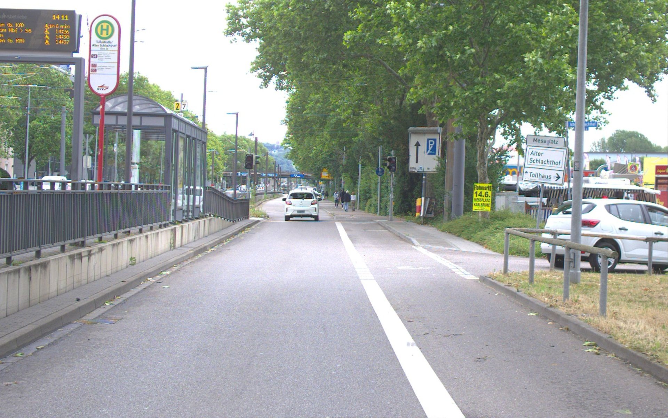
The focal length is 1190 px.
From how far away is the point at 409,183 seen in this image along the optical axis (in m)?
66.3

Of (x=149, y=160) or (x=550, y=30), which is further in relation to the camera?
(x=550, y=30)

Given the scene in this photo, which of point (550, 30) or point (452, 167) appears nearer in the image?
point (550, 30)

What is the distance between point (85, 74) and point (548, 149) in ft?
56.3

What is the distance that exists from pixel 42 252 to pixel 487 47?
92.8ft

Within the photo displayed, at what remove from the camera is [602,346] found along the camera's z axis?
11810 mm

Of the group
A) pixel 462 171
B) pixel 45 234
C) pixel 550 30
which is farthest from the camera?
pixel 462 171

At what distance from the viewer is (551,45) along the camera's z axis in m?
35.7

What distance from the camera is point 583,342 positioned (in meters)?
12.2

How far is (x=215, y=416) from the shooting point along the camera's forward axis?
8024 millimetres

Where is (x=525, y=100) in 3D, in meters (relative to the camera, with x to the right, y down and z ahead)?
(5.79, -3.10, 35.56)

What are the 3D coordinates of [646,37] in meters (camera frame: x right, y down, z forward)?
(10.65, -5.63, 40.36)

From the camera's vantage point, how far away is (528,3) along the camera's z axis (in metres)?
35.9

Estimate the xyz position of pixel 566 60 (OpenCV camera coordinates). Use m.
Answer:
(7.08, -4.31, 35.93)

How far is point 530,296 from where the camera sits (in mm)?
16307

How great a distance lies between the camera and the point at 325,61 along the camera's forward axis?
56810 mm

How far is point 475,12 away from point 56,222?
22979 millimetres

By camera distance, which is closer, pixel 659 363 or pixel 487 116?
pixel 659 363

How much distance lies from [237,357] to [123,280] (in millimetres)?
7639

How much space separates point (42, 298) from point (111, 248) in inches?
172

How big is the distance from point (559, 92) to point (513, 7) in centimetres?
298

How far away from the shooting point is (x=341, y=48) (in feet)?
186

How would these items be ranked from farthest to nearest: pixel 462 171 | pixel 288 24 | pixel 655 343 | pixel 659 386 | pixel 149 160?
pixel 288 24, pixel 462 171, pixel 149 160, pixel 655 343, pixel 659 386
